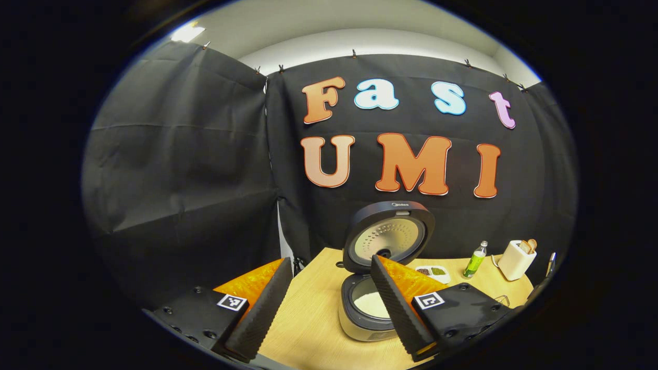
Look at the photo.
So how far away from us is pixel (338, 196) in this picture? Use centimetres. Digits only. 87.2
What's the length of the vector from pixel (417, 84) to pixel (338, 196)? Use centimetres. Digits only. 81.4
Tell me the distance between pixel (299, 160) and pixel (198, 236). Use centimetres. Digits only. 72.1
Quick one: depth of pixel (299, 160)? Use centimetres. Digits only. 96.5
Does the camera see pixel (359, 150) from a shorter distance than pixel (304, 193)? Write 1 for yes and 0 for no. 1
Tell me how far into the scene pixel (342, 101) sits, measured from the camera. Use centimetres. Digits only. 77.7
